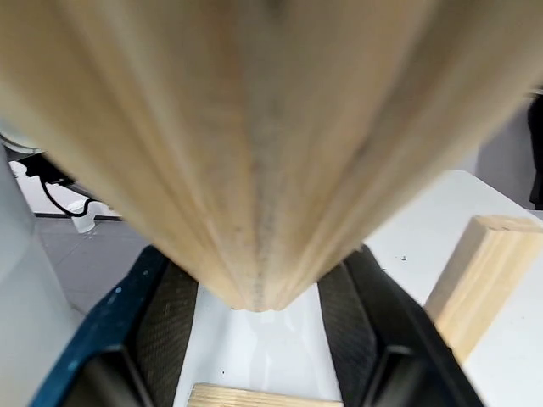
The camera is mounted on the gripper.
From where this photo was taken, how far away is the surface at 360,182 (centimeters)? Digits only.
5.1
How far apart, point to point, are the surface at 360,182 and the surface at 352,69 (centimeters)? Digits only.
2.0
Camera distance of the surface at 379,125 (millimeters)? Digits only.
47
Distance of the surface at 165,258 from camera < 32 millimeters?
nope
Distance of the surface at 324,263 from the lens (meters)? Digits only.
0.066
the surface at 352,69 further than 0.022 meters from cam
yep
